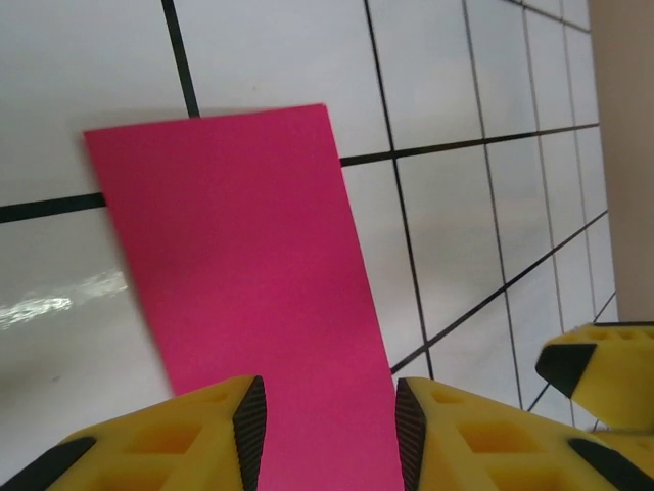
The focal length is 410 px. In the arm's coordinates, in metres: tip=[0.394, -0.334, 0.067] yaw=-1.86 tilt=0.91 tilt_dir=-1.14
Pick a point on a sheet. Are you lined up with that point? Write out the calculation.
Sheet: pixel (245, 297)
Where the gripper would land, going straight down: (218, 363)
Gap right in the picture ≈ 0.009 m
Gap up in the picture ≈ 0.022 m
Picture right, in the arm's axes = (cos(yaw), sin(yaw)) = (cos(-1.86), sin(-1.86)) = (-0.285, -0.958)
Picture up, in the arm's axes = (-sin(yaw), cos(yaw)) = (0.958, -0.285)
Move = gap right × picture right + gap up × picture up = 0.009 × (-0.285, -0.958) + 0.022 × (0.958, -0.285) = (0.019, -0.015) m
New position = tip + move = (0.394, -0.334) + (0.019, -0.015) = (0.413, -0.349) m
Length of the move = √(0.019² + (-0.015)²) = 0.024 m
Lined up (within 0.02 m)? 0.024 ≥ 0.02, so no
